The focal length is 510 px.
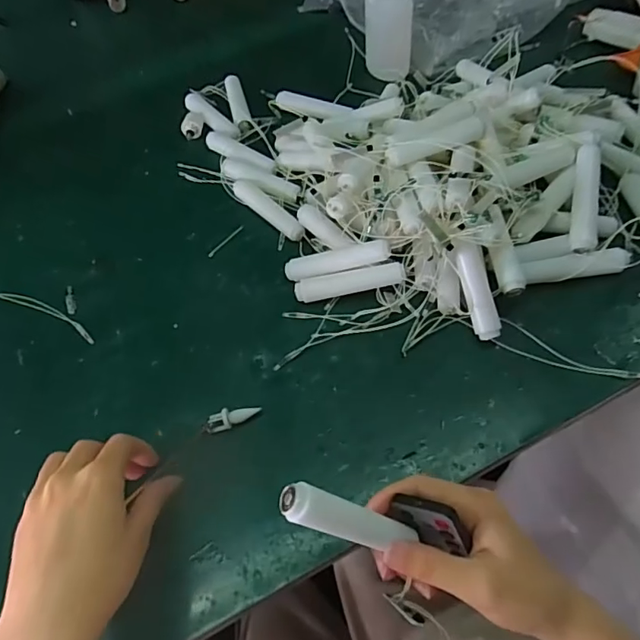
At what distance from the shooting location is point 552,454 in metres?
0.747

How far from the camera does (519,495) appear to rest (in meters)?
0.822

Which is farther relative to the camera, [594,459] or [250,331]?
[594,459]

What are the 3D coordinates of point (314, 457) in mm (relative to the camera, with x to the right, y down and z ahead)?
(-4, 96, 356)

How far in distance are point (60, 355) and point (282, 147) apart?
283 millimetres

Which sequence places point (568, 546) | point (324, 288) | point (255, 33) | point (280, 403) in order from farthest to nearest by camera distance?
point (568, 546), point (255, 33), point (324, 288), point (280, 403)

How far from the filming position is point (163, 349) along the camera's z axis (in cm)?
42.2

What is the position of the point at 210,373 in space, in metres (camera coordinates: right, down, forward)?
(-0.086, 0.042, 0.402)

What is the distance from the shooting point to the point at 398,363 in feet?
1.284

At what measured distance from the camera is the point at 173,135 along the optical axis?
55.4cm

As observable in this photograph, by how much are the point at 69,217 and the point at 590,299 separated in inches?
19.01

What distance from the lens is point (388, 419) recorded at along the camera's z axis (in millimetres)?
371

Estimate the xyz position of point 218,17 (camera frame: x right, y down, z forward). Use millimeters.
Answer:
(-134, -400, 678)

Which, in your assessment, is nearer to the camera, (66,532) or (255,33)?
(66,532)

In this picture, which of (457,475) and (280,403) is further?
(280,403)

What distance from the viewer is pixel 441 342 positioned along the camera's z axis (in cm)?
39.6

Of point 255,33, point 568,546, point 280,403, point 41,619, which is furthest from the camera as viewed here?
point 568,546

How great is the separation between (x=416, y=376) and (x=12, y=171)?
1.636ft

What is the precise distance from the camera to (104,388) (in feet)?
1.346

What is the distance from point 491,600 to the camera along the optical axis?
0.261m

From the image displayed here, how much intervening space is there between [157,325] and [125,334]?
28 millimetres

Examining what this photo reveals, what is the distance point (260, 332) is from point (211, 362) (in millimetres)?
45

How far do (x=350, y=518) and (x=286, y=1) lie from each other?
66.8cm
